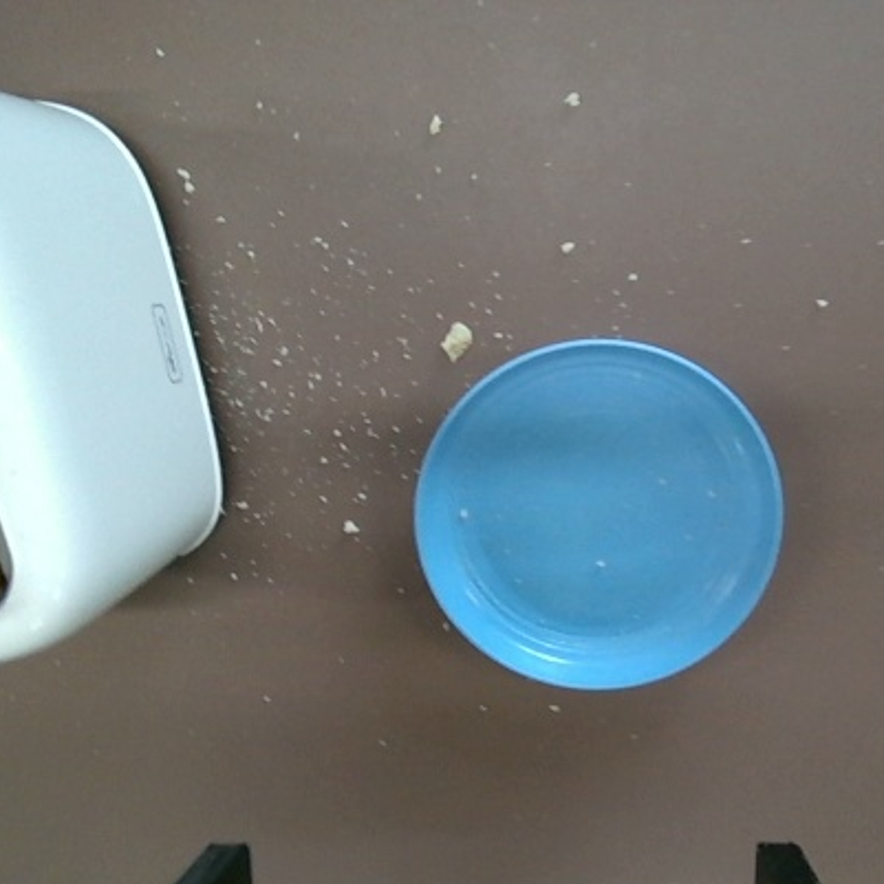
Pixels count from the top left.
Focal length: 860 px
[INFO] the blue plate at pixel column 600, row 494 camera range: 47.7 cm.
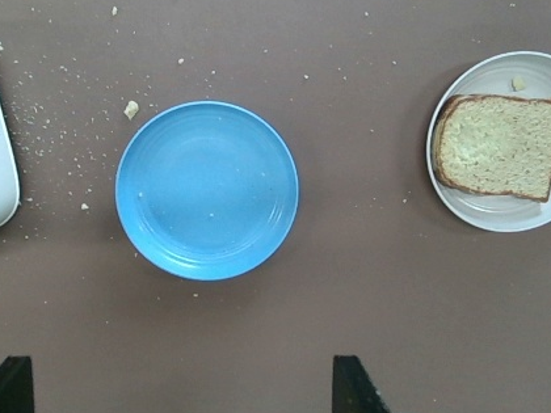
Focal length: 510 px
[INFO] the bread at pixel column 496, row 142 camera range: 54.4 cm.
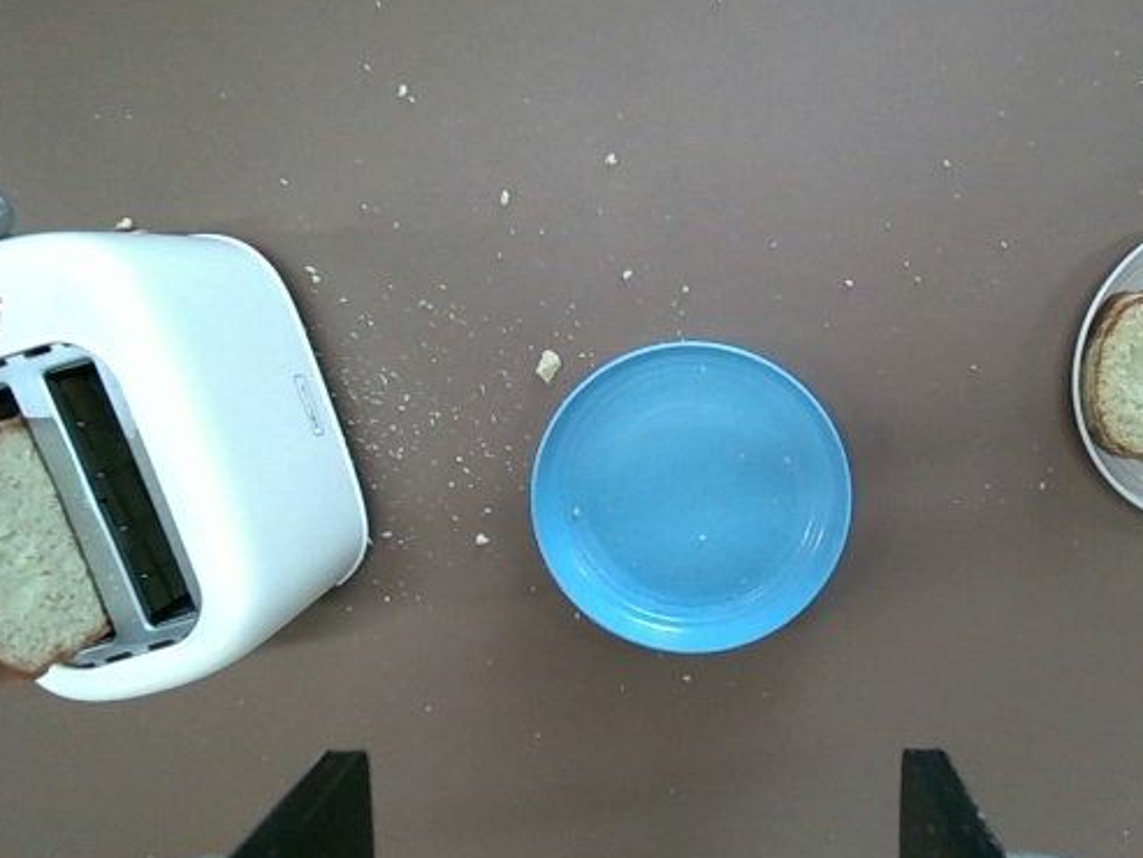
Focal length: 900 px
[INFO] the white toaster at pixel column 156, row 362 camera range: 40.7 cm.
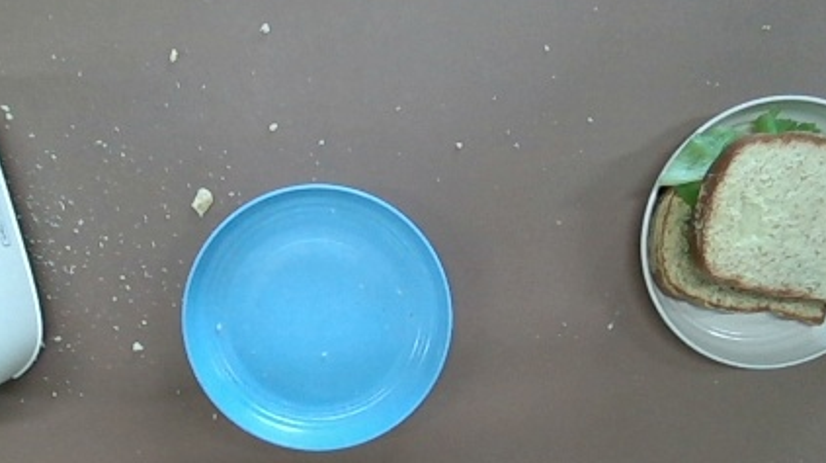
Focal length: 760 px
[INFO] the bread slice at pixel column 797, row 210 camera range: 50.2 cm.
